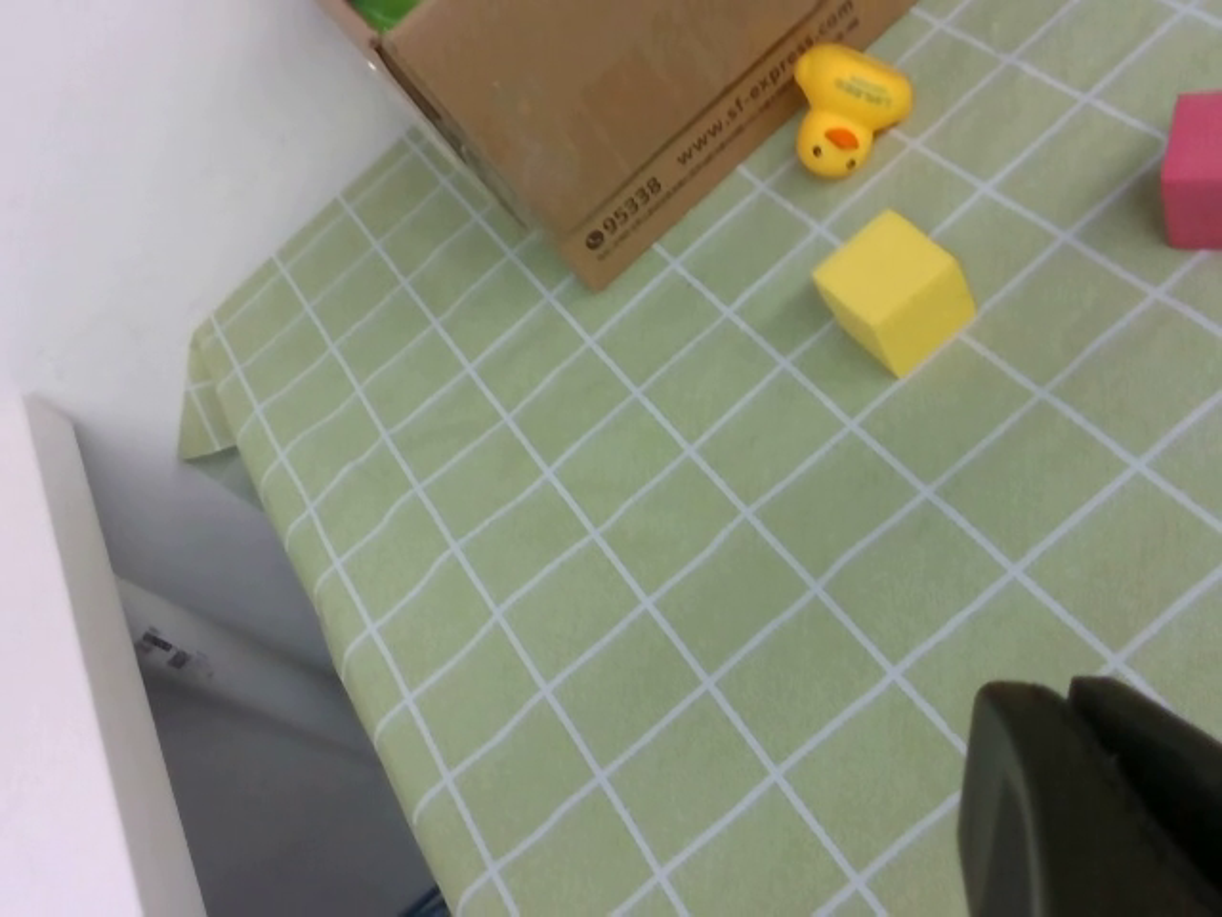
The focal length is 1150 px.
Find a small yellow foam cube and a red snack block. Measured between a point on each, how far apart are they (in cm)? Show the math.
Small yellow foam cube: pixel (892, 287), depth ≈ 39.2 cm
Red snack block: pixel (1194, 148), depth ≈ 36.0 cm
Offset in the image plane ≈ 9.3 cm
Depth offset = 39.2 - 36.0 = 3.2 cm
Straight-line distance = √(offset in the image plane² + depth offset²) = √(9.3² + 3.2²) = 9.8 cm
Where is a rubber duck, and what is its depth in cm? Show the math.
Pixel: (860, 96)
Opposite edges: (853, 50), (853, 172)
Apparent span = 172 - 50 = 122 px
Actual span ≈ 4.6 cm
Depth = focal length × actual span / apparent span = 1150 × 4.6 / 122 = 43.4 cm
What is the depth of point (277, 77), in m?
0.610
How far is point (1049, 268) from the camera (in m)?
0.410
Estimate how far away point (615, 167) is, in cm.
46.8
